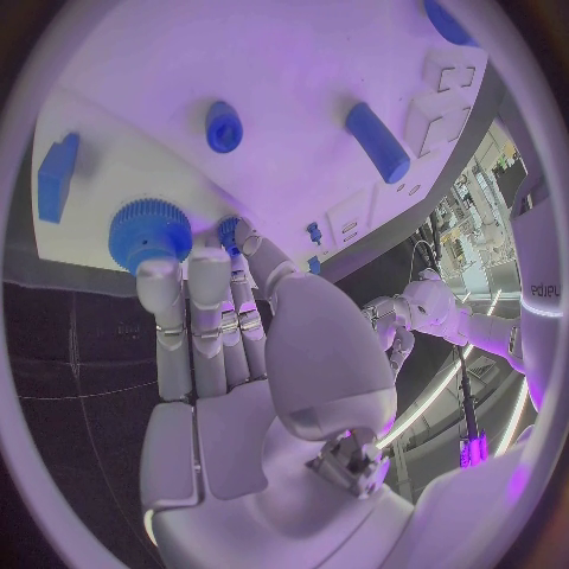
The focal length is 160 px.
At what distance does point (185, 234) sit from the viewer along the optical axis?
97 mm

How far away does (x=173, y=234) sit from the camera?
0.091m

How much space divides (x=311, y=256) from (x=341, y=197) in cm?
12.9

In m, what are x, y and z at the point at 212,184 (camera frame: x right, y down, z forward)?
(-0.042, -0.051, 0.088)

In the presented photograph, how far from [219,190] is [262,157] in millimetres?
36

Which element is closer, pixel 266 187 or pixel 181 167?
pixel 181 167

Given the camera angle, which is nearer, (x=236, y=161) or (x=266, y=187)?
(x=236, y=161)

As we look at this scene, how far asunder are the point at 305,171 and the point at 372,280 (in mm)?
790

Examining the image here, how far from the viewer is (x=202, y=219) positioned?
10.9 centimetres

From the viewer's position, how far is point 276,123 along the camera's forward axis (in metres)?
0.061

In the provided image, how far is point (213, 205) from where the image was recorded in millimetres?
104

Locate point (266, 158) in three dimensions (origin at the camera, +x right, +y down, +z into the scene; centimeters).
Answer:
(-0.7, -5.6, 7.8)

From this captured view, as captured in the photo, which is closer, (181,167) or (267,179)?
(181,167)

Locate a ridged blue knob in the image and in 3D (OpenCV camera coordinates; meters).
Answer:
(151, 231), at (-0.078, -0.026, 0.077)

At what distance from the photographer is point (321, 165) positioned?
0.318 ft

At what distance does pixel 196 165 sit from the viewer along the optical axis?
63mm

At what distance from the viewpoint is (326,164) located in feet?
0.316
